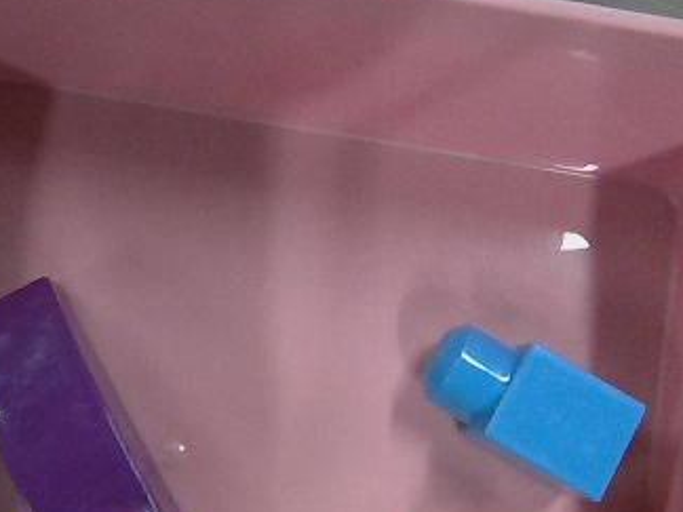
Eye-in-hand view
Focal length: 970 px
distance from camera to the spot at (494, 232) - 32 cm
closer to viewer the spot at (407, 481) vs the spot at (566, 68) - the spot at (566, 68)
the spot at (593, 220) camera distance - 32 cm
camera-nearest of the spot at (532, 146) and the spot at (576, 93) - the spot at (576, 93)
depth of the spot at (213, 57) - 27 cm
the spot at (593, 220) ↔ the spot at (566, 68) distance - 8 cm
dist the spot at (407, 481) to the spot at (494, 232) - 8 cm
